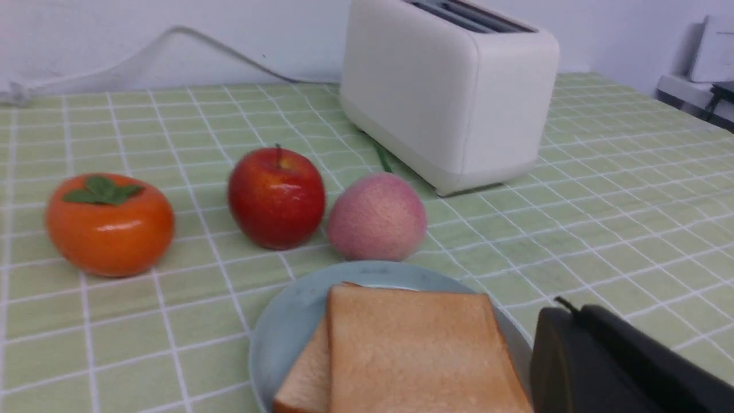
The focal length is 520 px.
Q: How far is pixel 590,16 from where the picture was taken? Tell me briefly.
A: About 99.0 cm.
Q: camera to pixel 620,88 distance pls
Tell me briefly.
A: The depth is 103.0 cm.
Q: camera to pixel 622,278 distance pls
Tell me briefly.
A: I'd estimate 46.7 cm.
Q: I want to know how far pixel 524,324 is from the camera. Tell me briefly.
A: Maybe 39.5 cm.
Q: What's the straight distance from pixel 620,88 over to pixel 102,314? Tell me briefly.
A: About 101.0 cm apart.
Q: Need depth of pixel 108,157 from the camera. Tell me briefly.
A: I'd estimate 52.0 cm.
Q: What's the distance from my viewpoint to pixel 221,358? Tell me briefly.
A: Looks like 32.9 cm.
Q: Give me the depth of pixel 102,314. Tell me briefly.
A: I'd estimate 34.6 cm.
